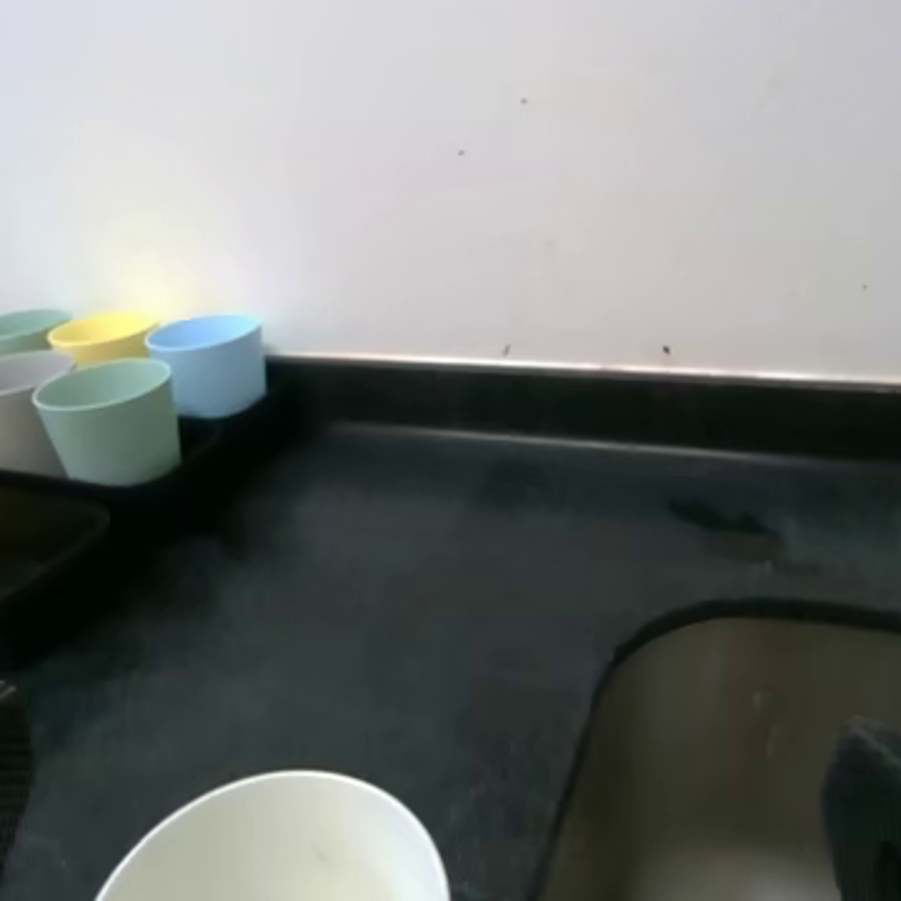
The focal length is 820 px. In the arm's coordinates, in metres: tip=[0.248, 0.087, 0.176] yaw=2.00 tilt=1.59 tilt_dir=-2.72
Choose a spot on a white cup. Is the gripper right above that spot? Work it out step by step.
White cup: pixel (276, 839)
Going straight down, the gripper lands: below the image
Error right in the image ≈ -0.046 m
Error up in the image ≈ 0.051 m
Image right, in the arm's axes = (cos(yaw), sin(yaw)) = (cos(2.00), sin(2.00)) = (-0.416, 0.909)
Image up, in the arm's axes = (-sin(yaw), cos(yaw)) = (-0.909, -0.416)
Move = error right × image right + error up × image up = -0.046 × (-0.416, 0.909) + 0.051 × (-0.909, -0.416) = (-0.027, -0.063) m
Target = tip + move = (0.248, 0.087) + (-0.027, -0.063) = (0.221, 0.024) m
Distance to move = √((-0.027)² + (-0.063)²) = 0.069 m
Lined up (within 0.02 m)? 0.069 ≥ 0.02, so no
